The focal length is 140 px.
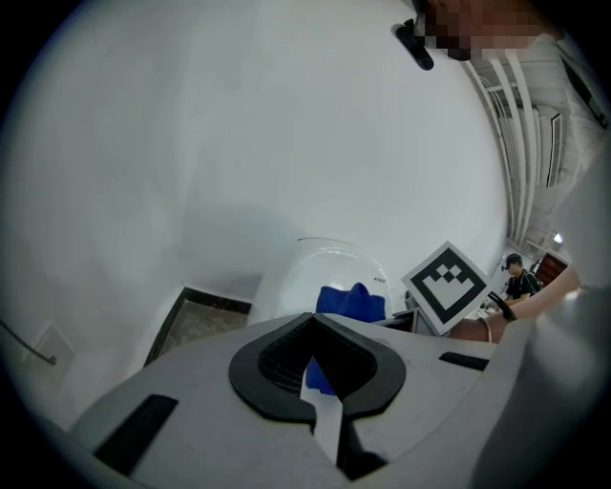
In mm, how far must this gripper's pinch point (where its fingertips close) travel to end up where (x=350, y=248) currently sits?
273

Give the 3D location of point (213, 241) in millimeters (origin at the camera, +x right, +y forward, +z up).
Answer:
(-396, 539, 15)

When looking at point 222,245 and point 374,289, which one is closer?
point 374,289

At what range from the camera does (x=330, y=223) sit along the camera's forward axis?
61.9 centimetres

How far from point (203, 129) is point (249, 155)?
0.672 feet

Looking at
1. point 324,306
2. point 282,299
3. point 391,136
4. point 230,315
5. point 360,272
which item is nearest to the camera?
point 324,306

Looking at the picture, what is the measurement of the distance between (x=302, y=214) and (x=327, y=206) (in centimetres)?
11.3

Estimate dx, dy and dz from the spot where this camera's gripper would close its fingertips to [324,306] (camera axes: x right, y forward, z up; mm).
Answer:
(15, 92, -37)

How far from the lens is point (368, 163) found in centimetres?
55.0

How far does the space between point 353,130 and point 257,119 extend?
372 millimetres

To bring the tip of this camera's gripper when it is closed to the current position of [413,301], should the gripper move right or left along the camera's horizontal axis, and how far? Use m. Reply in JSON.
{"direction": "right", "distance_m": 0.096}

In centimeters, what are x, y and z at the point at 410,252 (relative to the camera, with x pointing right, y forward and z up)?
(65.0, 80.5, -5.0)

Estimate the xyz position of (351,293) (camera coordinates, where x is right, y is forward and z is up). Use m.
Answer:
(0.062, 0.198, -0.071)

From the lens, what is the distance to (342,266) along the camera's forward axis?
1.168 ft

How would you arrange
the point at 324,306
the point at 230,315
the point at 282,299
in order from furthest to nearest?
the point at 230,315
the point at 282,299
the point at 324,306

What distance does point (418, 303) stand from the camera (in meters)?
0.107

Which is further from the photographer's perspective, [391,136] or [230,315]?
[230,315]

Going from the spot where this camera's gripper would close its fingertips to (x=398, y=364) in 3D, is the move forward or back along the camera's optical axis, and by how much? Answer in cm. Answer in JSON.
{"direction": "back", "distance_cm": 6.3}

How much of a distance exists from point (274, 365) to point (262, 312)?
0.770 ft

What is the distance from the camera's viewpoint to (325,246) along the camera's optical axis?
0.328 metres

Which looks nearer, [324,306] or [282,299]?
[324,306]

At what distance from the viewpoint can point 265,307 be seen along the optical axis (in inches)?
10.55

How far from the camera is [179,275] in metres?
0.550

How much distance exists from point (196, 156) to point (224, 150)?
113mm

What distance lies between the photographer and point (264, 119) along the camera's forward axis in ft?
1.335

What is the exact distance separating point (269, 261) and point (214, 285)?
311mm

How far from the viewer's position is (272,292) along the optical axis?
0.273 meters
